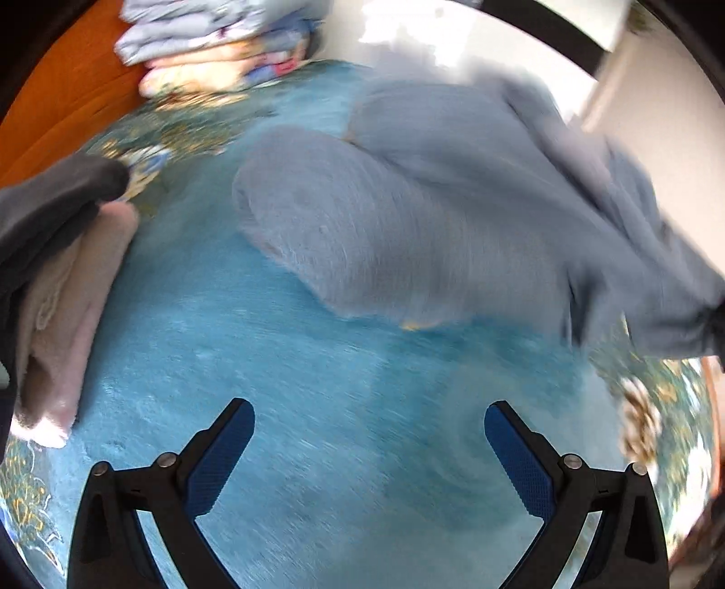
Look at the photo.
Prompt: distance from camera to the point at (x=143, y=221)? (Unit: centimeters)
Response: 24.1cm

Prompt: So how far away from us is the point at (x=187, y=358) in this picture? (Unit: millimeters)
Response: 182mm

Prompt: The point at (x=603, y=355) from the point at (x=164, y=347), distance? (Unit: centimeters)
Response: 46.2cm

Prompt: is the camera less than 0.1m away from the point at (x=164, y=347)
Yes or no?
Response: no

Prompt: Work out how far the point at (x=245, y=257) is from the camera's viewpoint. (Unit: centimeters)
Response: 23.7cm

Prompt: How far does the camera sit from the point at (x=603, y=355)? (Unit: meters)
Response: 0.250m

